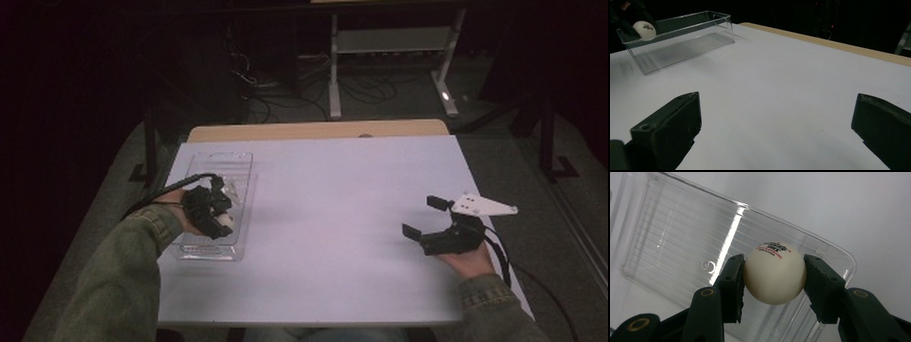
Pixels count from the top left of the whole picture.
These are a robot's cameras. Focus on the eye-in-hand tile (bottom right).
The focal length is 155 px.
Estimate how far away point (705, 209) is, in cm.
19.7
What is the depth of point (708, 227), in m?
0.199
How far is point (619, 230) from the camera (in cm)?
22.6
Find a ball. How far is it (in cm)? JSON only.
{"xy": [775, 274], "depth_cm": 7.2}
